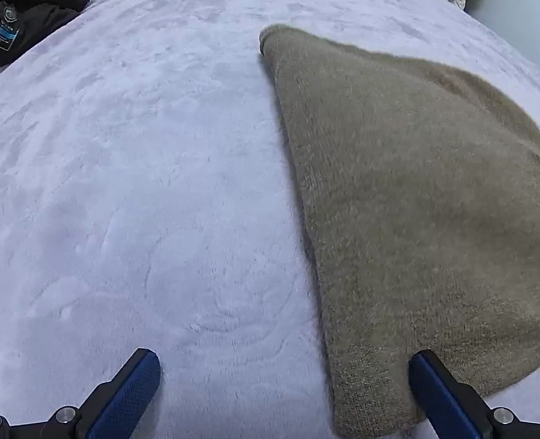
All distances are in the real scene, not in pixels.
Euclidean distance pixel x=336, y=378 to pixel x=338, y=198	0.07 meters
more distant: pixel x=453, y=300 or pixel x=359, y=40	pixel x=359, y=40
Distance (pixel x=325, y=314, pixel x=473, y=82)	0.24 meters
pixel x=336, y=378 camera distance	0.10 meters
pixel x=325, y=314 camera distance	0.11 meters
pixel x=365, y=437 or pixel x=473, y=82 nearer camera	pixel x=365, y=437
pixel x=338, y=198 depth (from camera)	0.13 meters
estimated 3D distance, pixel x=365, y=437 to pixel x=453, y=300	0.07 meters
